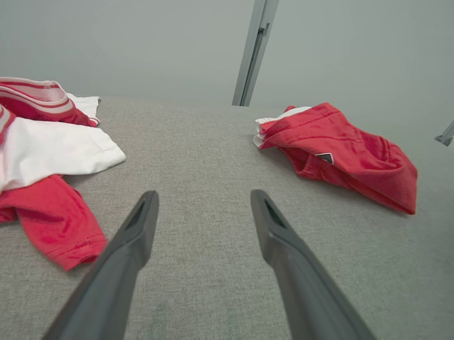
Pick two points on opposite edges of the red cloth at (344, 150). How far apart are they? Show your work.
Real span ≈ 18.4 cm
Endpoints: (265, 122), (417, 176)
Apparent span = √((417 − 265)² + (176 − 122)²) = 161 px
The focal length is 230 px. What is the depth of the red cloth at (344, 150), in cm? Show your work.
Distance = focal length × real span / apparent span = 230 × 18.4 / 161 = 26.3 cm
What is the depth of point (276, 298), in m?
0.176
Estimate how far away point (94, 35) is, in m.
0.589
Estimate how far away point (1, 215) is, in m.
0.170
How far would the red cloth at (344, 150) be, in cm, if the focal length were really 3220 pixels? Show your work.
Distance = focal length × real span / apparent span = 3220 × 18.4 / 161 = 368.0 cm
